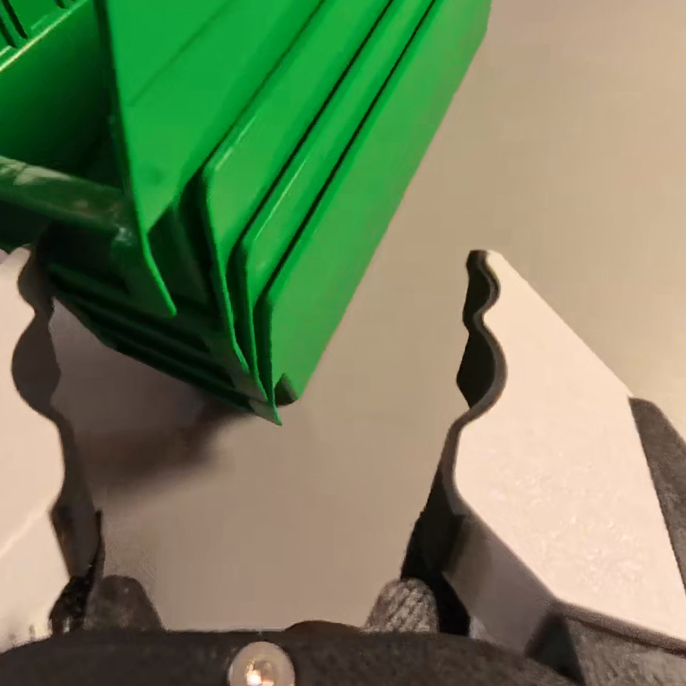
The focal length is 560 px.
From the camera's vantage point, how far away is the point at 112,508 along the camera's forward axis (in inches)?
9.59

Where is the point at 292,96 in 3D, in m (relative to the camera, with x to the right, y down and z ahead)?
(-0.013, -0.062, 0.135)

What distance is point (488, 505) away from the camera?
76 mm

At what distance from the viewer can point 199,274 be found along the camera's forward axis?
134 mm

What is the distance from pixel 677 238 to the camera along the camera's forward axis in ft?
0.897

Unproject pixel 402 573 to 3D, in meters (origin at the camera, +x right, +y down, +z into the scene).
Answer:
(0.019, 0.083, 0.222)

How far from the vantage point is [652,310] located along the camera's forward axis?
259 millimetres

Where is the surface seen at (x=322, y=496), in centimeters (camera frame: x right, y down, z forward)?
(-1.1, 6.1, 23.8)

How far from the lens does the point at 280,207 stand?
0.144 metres

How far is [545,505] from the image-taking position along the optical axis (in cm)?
7.8

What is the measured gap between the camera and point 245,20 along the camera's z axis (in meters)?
0.109

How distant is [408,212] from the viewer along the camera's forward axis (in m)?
0.298
